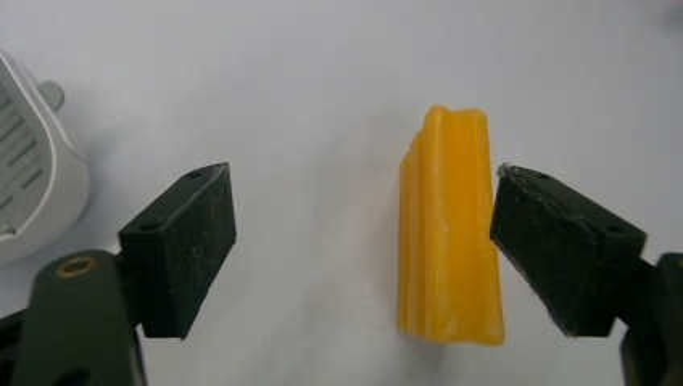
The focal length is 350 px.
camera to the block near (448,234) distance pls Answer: 14.7 centimetres from the camera.
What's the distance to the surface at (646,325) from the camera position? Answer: The depth is 6.5 centimetres.
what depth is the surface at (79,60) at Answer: That's 24.9 centimetres.
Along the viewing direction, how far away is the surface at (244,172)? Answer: Estimated at 22.6 centimetres.
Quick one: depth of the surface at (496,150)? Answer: Roughly 23.9 centimetres from the viewpoint.
